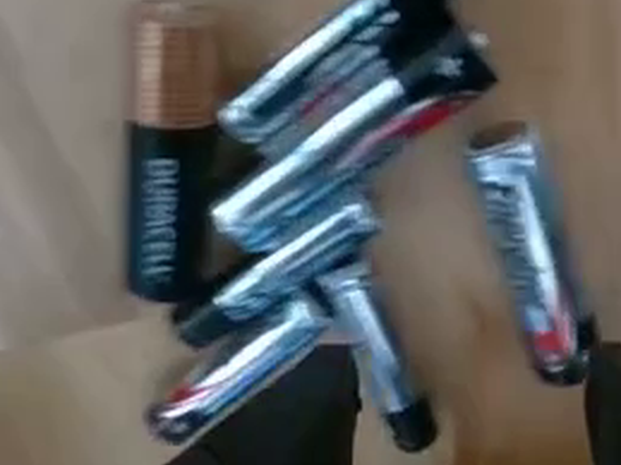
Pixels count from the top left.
At what distance from the camera does the batteries at (339, 87) appear? Give it in centimetres. Digits only. 11.9
What depth does the camera see point (197, 130) at? Give it in centimetres. Digits only. 12.6
Give me the range from the camera to point (375, 116). Give it in centimetres. Digits only. 11.8
How far from the camera would you say point (65, 401) is? Give it in centimetres. Digits only. 16.5
